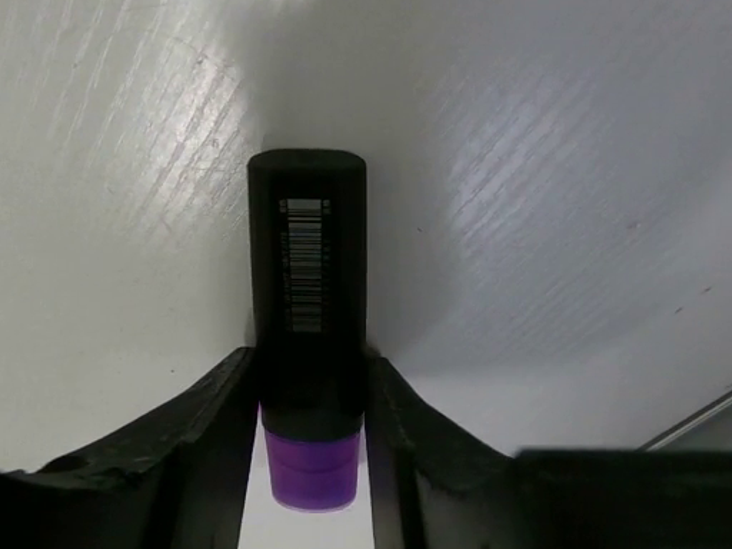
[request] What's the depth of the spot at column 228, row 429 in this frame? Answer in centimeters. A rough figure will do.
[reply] 11 cm.
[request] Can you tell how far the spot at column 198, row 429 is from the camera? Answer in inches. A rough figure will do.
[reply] 4 in.
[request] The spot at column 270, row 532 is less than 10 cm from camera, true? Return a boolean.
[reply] False
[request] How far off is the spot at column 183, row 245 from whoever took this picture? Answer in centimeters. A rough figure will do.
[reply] 13 cm.
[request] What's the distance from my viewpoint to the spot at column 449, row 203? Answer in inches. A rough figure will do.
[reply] 5 in.
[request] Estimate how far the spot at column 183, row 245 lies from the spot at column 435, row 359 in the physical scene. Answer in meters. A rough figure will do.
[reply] 0.07 m.
